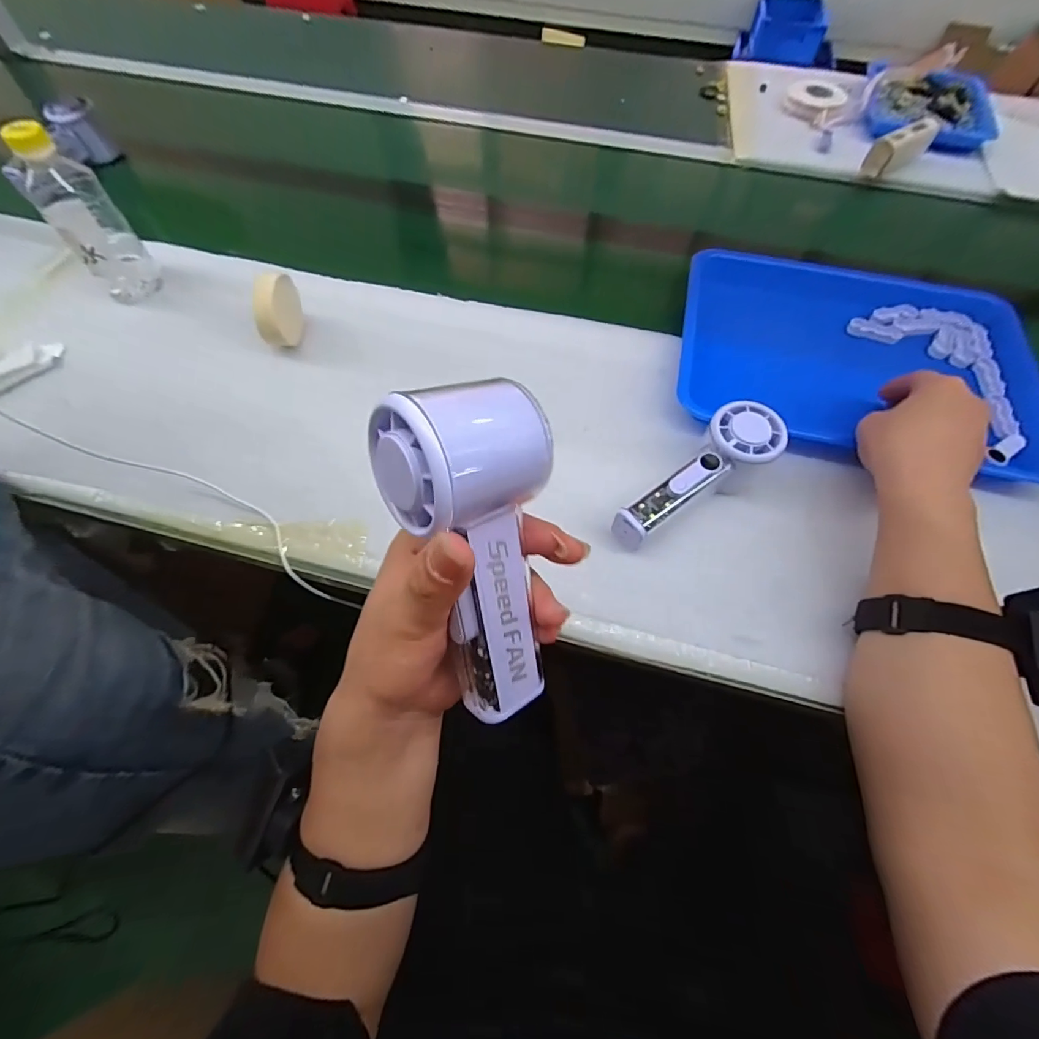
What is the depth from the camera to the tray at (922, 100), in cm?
75.0
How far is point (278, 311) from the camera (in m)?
0.442
